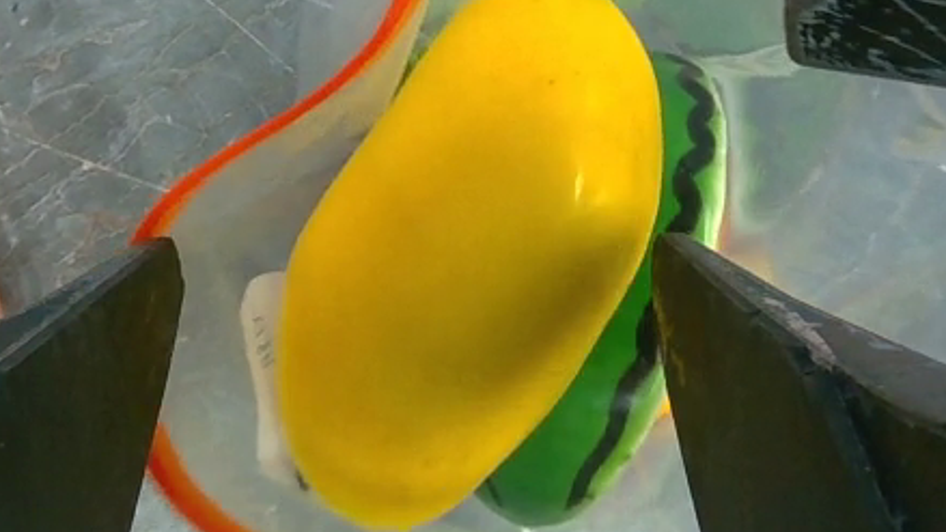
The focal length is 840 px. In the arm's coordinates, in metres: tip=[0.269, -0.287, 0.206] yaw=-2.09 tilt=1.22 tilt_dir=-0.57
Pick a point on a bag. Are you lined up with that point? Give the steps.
Bag: at (869, 205)
Going straight down, the gripper lands at: (408, 259)
Offset right in the image ≈ 0.229 m
Offset up in the image ≈ 0.066 m
Image right, in the arm's axes = (cos(yaw), sin(yaw)) = (cos(-2.09), sin(-2.09)) = (-0.496, -0.868)
Image up, in the arm's axes = (-sin(yaw), cos(yaw)) = (0.868, -0.496)
Move = offset right × image right + offset up × image up = 0.229 × (-0.496, -0.868) + 0.066 × (0.868, -0.496) = (-0.056, -0.232) m
New position = tip + move = (0.269, -0.287) + (-0.056, -0.232) = (0.213, -0.519) m
Length of the move = √((-0.056)² + (-0.232)²) = 0.239 m
Lined up (within 0.02 m)? 0.239 ≥ 0.02, so no
